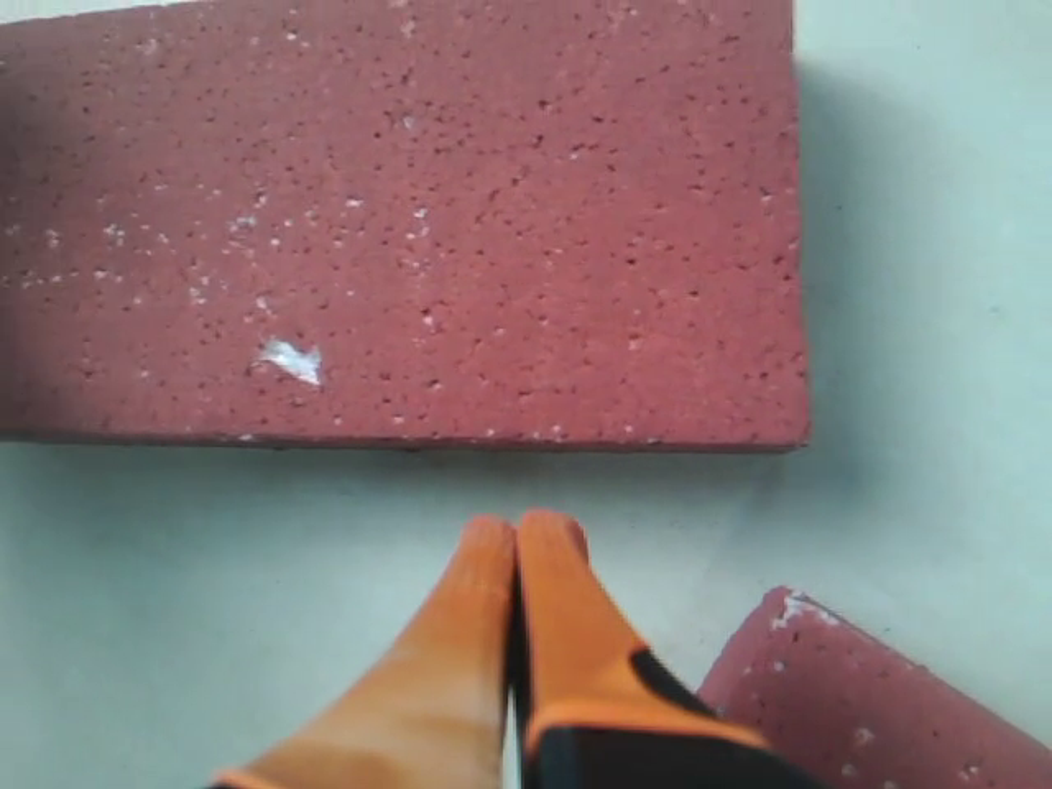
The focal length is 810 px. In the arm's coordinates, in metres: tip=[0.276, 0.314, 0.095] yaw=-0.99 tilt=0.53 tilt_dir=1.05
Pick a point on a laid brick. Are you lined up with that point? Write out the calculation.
Laid brick: pixel (872, 689)
Going straight down, the gripper lands at: (615, 520)
Error right in the picture ≈ 0.058 m
Error up in the picture ≈ -0.027 m
Picture right, in the arm's axes = (cos(yaw), sin(yaw)) = (cos(-0.99), sin(-0.99)) = (0.549, -0.836)
Picture up, in the arm's axes = (-sin(yaw), cos(yaw)) = (0.836, 0.549)
Move = error right * picture right + error up * picture up = 0.058 * (0.549, -0.836) + (-0.027) * (0.836, 0.549) = (0.009, -0.063) m
Goal = tip + move = (0.276, 0.314) + (0.009, -0.063) = (0.285, 0.251) m
Distance to move = sqrt(0.009^2 + (-0.063)^2) = 0.064 m
Lined up (within 0.02 m)? 0.064 >= 0.02, so no
